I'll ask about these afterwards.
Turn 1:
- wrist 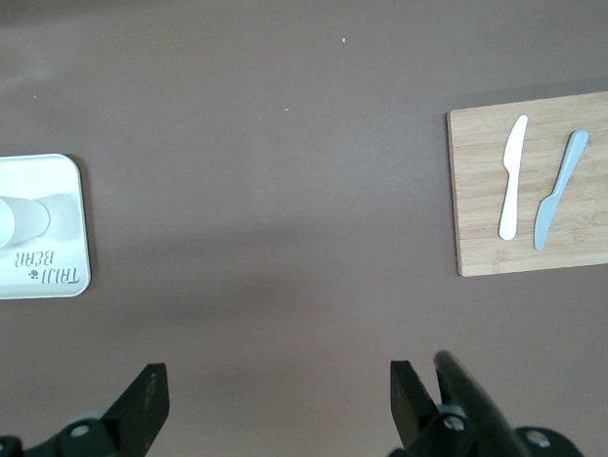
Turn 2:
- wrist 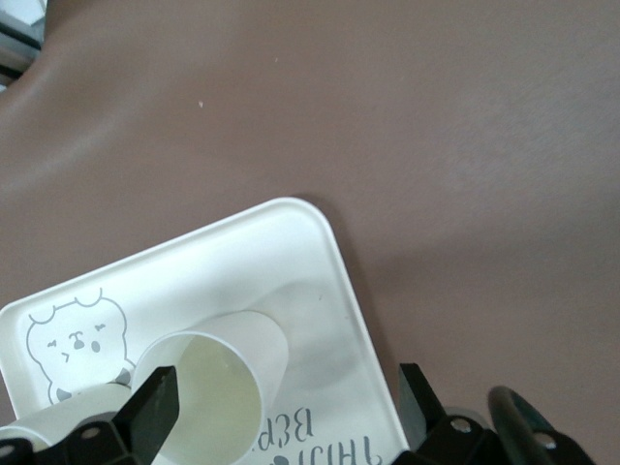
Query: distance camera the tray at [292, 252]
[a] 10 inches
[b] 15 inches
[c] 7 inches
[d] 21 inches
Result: a
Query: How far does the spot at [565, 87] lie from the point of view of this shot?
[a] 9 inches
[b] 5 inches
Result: a
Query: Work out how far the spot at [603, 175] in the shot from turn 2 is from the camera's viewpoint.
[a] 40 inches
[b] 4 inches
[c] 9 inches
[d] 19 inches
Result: c
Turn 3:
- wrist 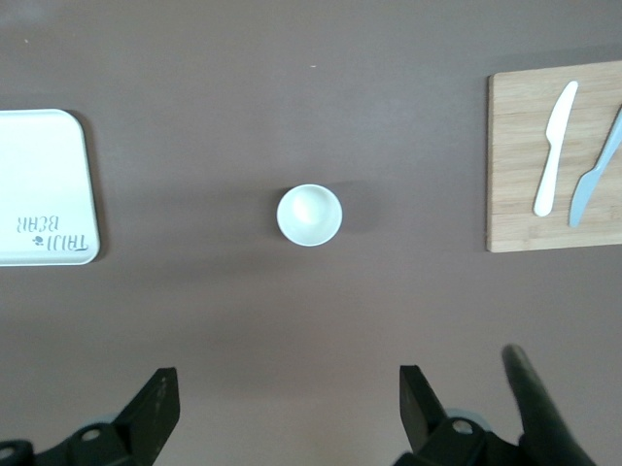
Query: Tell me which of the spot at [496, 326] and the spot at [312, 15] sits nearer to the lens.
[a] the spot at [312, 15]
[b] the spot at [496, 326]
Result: a
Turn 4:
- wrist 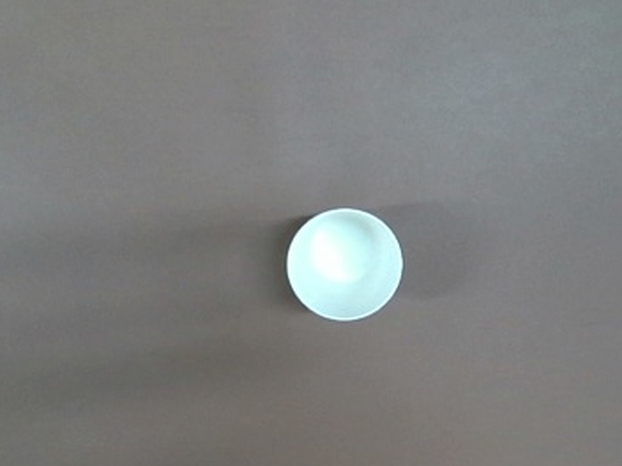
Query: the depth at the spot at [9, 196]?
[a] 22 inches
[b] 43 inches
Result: a
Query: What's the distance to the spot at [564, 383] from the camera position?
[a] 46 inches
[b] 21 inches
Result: b
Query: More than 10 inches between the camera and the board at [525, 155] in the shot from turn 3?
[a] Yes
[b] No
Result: a
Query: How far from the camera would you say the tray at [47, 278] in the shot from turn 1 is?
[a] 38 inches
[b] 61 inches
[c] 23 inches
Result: c
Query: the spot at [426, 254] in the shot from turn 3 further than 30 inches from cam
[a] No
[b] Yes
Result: a
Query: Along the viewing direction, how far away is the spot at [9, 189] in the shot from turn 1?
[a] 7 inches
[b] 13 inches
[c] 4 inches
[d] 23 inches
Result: d
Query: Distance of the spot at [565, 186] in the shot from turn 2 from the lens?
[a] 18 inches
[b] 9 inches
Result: b
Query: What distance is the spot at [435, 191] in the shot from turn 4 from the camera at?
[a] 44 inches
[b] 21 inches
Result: b
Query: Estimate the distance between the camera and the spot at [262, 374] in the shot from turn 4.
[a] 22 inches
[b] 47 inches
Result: a
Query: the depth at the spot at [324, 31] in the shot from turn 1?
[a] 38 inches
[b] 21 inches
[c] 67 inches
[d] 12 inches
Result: b
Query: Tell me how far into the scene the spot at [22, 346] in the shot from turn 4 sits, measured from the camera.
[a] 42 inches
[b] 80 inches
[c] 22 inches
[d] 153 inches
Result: c
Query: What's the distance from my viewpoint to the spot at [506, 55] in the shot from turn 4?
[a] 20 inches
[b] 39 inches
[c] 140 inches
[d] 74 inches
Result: a
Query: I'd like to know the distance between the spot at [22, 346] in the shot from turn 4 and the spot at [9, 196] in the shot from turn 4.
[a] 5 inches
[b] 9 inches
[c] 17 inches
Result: a
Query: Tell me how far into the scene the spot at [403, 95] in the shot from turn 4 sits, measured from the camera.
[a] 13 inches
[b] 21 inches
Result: b
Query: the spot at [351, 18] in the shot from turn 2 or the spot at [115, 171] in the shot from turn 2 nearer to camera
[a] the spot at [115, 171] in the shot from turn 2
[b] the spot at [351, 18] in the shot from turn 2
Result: b
